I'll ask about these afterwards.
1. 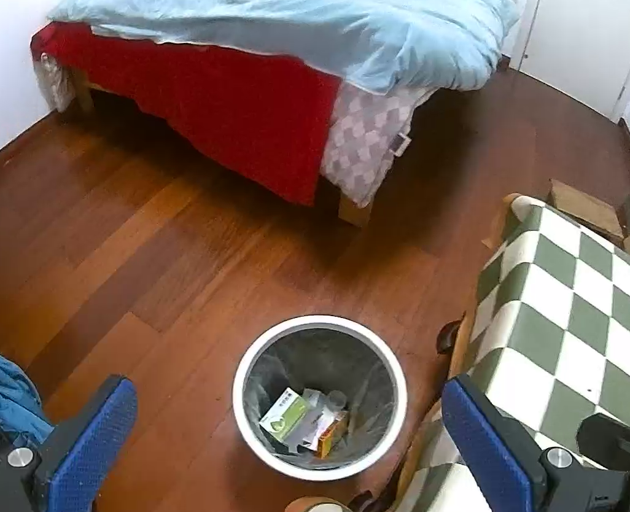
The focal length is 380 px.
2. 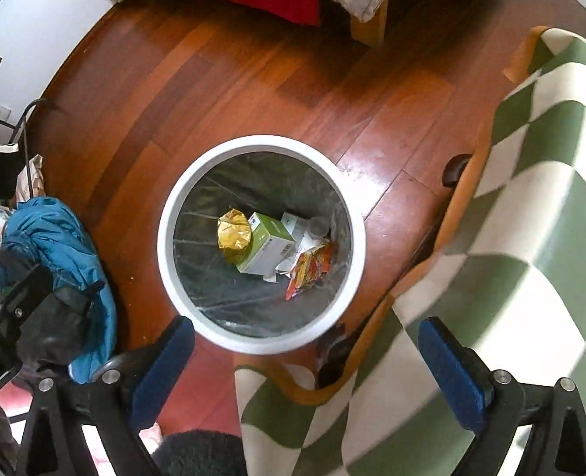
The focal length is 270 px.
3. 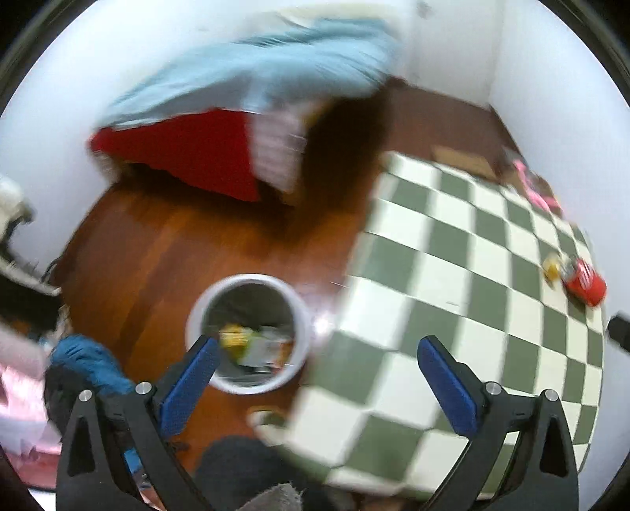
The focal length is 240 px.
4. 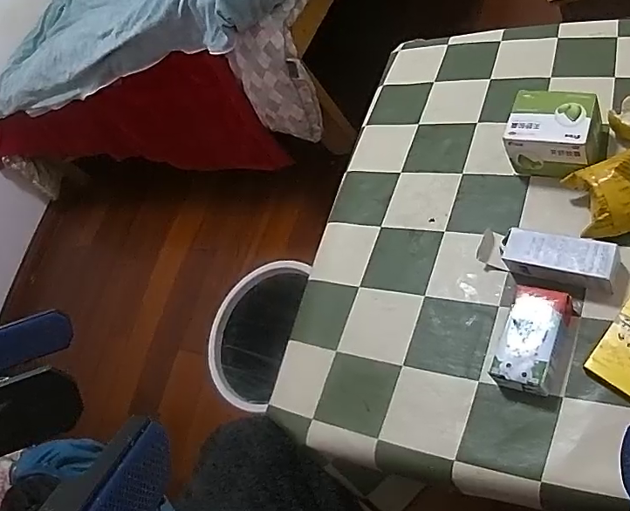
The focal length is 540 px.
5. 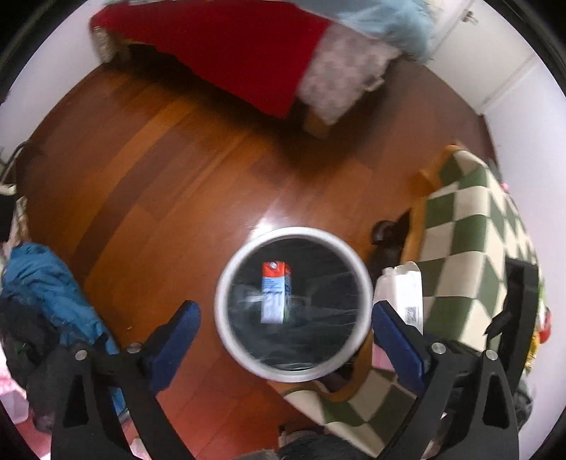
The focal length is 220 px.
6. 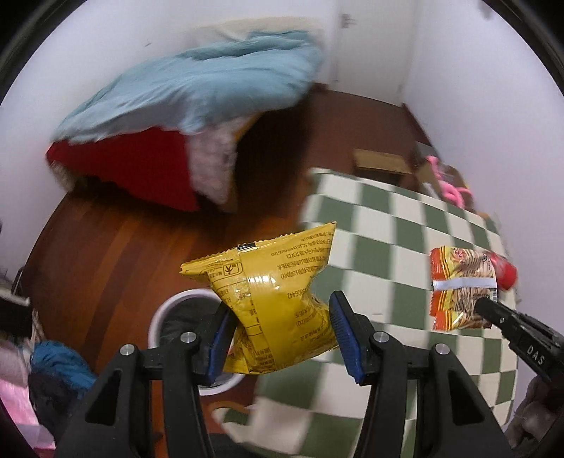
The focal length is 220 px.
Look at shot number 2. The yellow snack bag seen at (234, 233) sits 39 centimetres from the camera.
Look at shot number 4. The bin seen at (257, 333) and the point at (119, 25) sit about 76 centimetres from each other.
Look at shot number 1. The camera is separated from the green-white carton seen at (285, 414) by 60 centimetres.
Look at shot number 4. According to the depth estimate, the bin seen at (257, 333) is 94 centimetres from the camera.
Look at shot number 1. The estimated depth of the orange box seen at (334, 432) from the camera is 65 centimetres.
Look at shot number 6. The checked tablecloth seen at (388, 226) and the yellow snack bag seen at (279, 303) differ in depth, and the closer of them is the yellow snack bag.
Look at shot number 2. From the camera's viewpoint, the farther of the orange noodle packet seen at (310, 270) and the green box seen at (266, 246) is the orange noodle packet.
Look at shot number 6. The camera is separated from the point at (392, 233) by 38 centimetres.
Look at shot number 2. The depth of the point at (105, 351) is 49 centimetres.
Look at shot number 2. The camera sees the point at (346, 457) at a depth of 11 centimetres.
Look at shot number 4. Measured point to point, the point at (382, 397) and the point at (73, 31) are 139 centimetres apart.
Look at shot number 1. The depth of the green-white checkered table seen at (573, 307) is 42 centimetres.
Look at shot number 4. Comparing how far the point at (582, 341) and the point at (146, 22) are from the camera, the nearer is the point at (582, 341).
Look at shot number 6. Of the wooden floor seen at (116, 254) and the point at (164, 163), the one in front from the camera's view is the point at (164, 163).
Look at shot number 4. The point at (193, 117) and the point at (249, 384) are 69 centimetres apart.
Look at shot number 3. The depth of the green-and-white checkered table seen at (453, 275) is 29 centimetres.
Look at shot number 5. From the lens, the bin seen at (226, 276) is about 30 centimetres away.
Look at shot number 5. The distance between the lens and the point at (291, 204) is 65 centimetres.
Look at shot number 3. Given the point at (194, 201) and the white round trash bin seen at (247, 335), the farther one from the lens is the point at (194, 201).
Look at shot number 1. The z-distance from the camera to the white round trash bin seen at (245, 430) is 46 centimetres.
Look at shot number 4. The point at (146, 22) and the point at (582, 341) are 100 centimetres apart.
